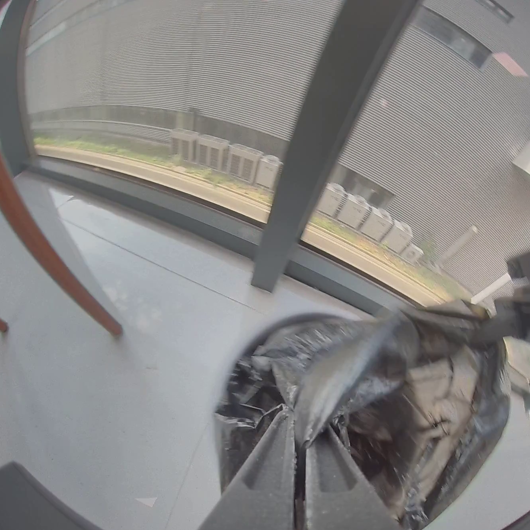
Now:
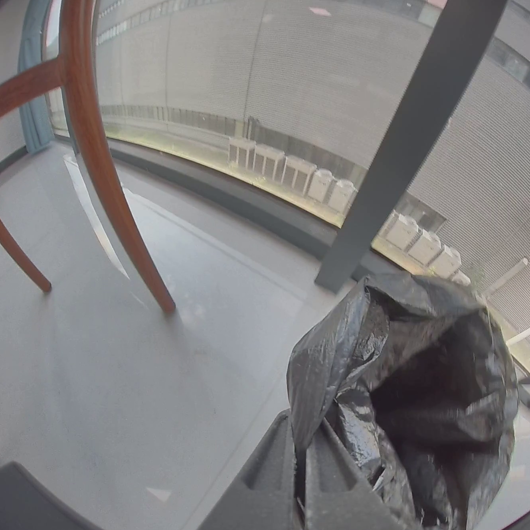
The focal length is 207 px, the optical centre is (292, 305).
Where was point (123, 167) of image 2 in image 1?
[59, 187]
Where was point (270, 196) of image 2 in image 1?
[201, 202]
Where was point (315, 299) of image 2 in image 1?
[252, 301]
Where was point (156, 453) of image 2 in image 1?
[131, 465]
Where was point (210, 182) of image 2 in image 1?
[141, 195]
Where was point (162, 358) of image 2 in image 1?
[118, 378]
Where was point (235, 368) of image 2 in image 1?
[184, 376]
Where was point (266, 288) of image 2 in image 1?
[204, 295]
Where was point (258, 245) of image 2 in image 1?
[193, 254]
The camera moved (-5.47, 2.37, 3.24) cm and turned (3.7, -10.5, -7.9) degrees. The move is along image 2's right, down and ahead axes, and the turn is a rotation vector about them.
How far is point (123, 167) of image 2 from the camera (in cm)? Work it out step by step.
Same point in image 1: (59, 187)
Lens distortion: too large to triangulate
Depth: about 58.9 cm
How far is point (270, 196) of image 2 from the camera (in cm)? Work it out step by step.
Same point in image 1: (201, 202)
Lens distortion: too large to triangulate
Depth: about 53.7 cm
